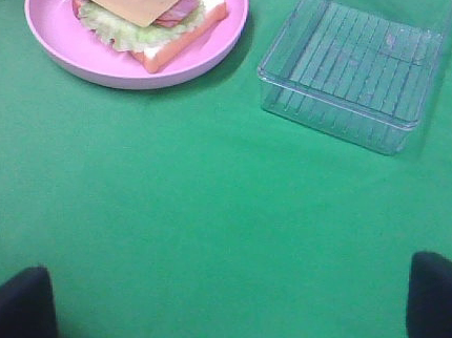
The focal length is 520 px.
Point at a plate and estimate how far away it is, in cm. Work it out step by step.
Location: (75, 47)
Edges: (25, 11), (247, 11)
Span in pixels = 247 - 25 = 222 px
True span ~ 20.0 cm
Distance = focal length * true span / span in pixels = 520 * 20.0 / 222 = 46.8 cm
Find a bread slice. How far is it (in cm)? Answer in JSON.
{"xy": [155, 58], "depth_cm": 46.4}
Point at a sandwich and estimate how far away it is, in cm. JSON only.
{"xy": [147, 11], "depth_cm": 47.8}
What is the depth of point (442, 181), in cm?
42.6
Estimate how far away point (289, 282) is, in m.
0.369
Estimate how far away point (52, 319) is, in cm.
11.7
